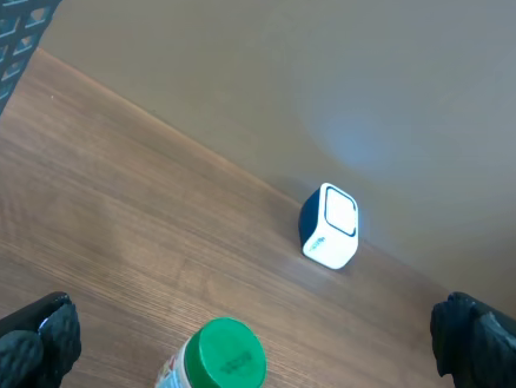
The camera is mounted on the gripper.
Q1. Fingertips to the green-lidded bottle seen at 219,360, what's the distance?
a: 5.4 inches b: 9.4 inches
A1. a: 5.4 inches

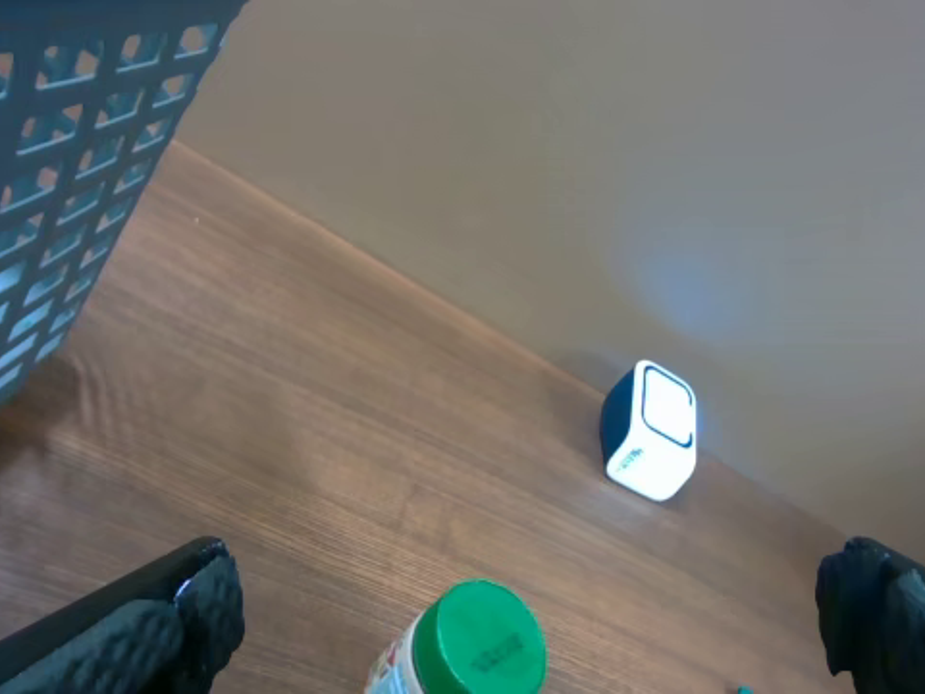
Q2. Fingertips to the green-lidded bottle seen at 471,646, what's the distance?
a: 2.8 inches b: 5.4 inches
A2. b: 5.4 inches

